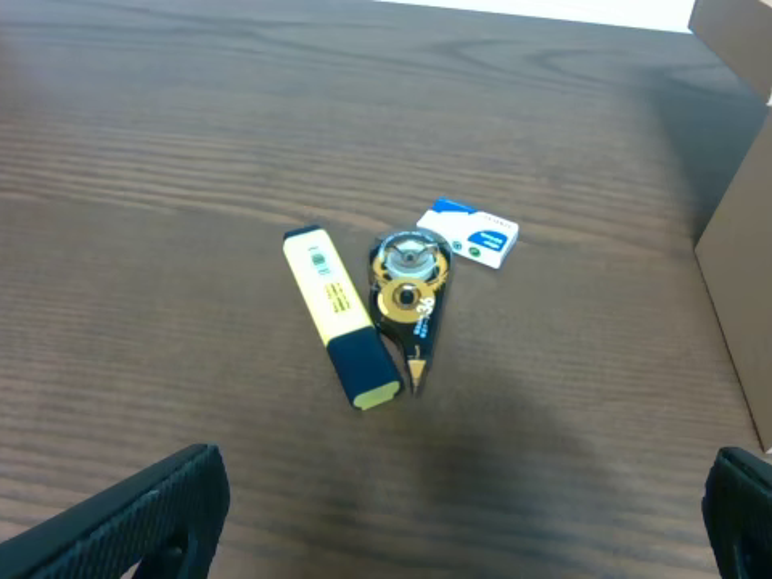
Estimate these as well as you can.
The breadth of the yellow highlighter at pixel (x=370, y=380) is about 2.4 centimetres.
